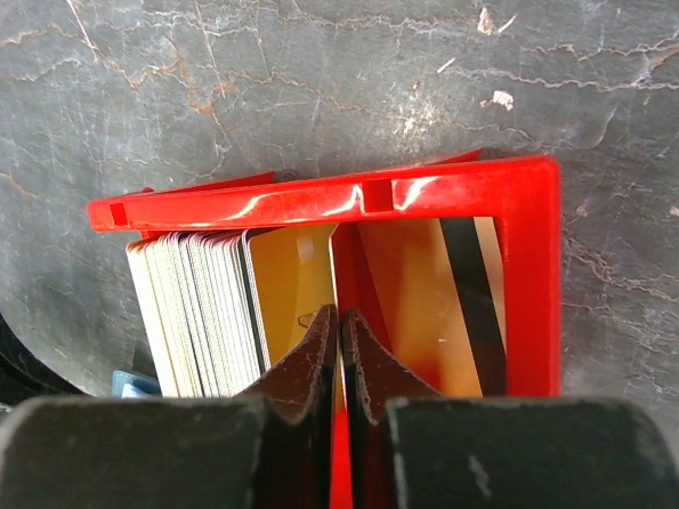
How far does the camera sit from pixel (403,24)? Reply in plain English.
Roughly 6.3 inches from the viewpoint.

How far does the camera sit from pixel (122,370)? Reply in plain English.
Roughly 12.2 inches from the viewpoint.

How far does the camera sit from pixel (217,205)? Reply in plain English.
Roughly 4.9 inches from the viewpoint.

